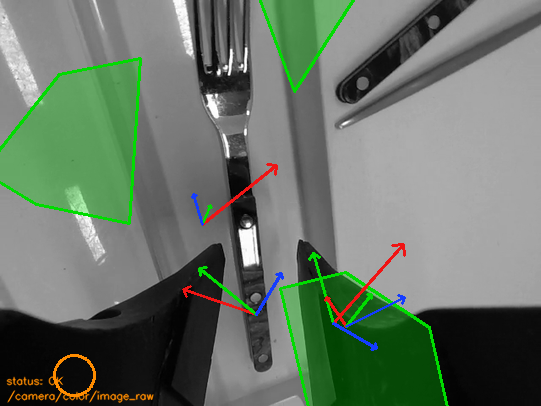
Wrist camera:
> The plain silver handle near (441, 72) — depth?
approx. 7.2 in
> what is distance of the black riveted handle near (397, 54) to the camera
approx. 6.5 in
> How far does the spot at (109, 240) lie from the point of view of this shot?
approx. 6.3 in
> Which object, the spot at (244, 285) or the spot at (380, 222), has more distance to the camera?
the spot at (380, 222)
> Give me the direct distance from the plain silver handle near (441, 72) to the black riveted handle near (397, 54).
approx. 1.3 in
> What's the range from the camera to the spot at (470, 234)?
approx. 9.2 in
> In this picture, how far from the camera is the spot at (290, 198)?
approx. 7.0 in
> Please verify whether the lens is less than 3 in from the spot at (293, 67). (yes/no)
no
